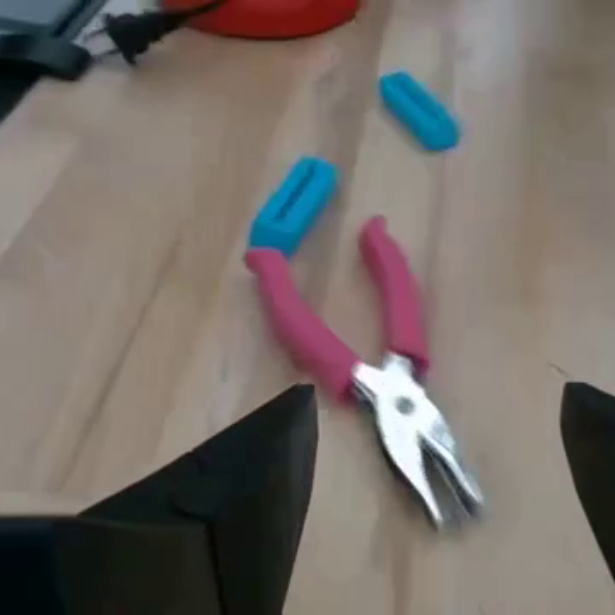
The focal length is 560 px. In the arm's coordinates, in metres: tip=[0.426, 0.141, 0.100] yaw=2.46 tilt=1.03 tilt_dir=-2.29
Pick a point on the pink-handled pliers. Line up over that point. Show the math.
Pink-handled pliers: pixel (385, 386)
Going straight down, the gripper lands at: (394, 546)
Error right in the picture ≈ -0.005 m
Error up in the picture ≈ 0.052 m
Picture right, in the arm's axes = (cos(yaw), sin(yaw)) = (cos(2.46), sin(2.46)) = (-0.777, 0.630)
Picture up, in the arm's axes = (-sin(yaw), cos(yaw)) = (-0.630, -0.777)
Move = error right · picture right + error up · picture up = -0.005 · (-0.777, 0.630) + 0.052 · (-0.630, -0.777) = (-0.029, -0.044) m
Target = tip + move = (0.426, 0.141) + (-0.029, -0.044) = (0.397, 0.097) m
Length of the move = √((-0.029)² + (-0.044)²) = 0.053 m
Lined up to begin with (within 0.02 m)? 0.053 ≥ 0.02, so no
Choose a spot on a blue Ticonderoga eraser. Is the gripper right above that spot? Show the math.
Blue Ticonderoga eraser: pixel (410, 101)
Going straight down, the gripper lands at: (394, 546)
Error right in the picture ≈ 0.009 m
Error up in the picture ≈ 0.234 m
Picture right, in the arm's axes = (cos(yaw), sin(yaw)) = (cos(2.46), sin(2.46)) = (-0.777, 0.630)
Picture up, in the arm's axes = (-sin(yaw), cos(yaw)) = (-0.630, -0.777)
Move = error right · picture right + error up · picture up = 0.009 · (-0.777, 0.630) + 0.234 · (-0.630, -0.777) = (-0.154, -0.176) m
Target = tip + move = (0.426, 0.141) + (-0.154, -0.176) = (0.272, -0.035) m
Length of the move = √((-0.154)² + (-0.176)²) = 0.234 m
Lined up (within 0.02 m)? 0.234 ≥ 0.02, so no
